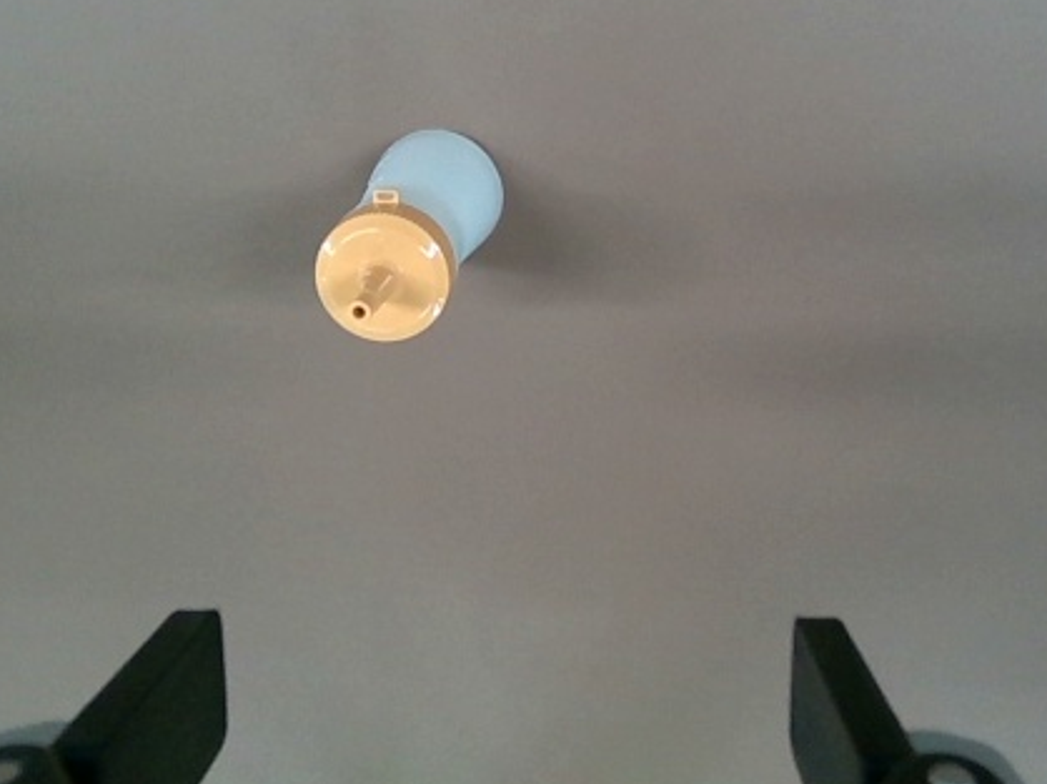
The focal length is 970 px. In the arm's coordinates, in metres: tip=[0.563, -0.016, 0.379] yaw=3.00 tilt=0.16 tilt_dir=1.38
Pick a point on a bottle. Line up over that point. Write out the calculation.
Bottle: pixel (414, 244)
Spot straight below the gripper: (558, 203)
Error right in the image ≈ -0.052 m
Error up in the image ≈ 0.016 m, ignoring height (the point only appears below the landing spot because of the viewpoint)
Image right, in the arm's axes = (cos(yaw), sin(yaw)) = (cos(3.00), sin(3.00)) = (-0.990, 0.141)
Image up, in the arm's axes = (-sin(yaw), cos(yaw)) = (-0.141, -0.990)
Move = error right · image right + error up · image up = -0.052 · (-0.990, 0.141) + 0.016 · (-0.141, -0.990) = (0.049, -0.023) m
Target = tip + move = (0.563, -0.016) + (0.049, -0.023) = (0.612, -0.039) m
Length of the move = √(0.049² + (-0.023)²) = 0.054 m
Lined up before moving (within 0.02 m)? 0.054 ≥ 0.02, so no
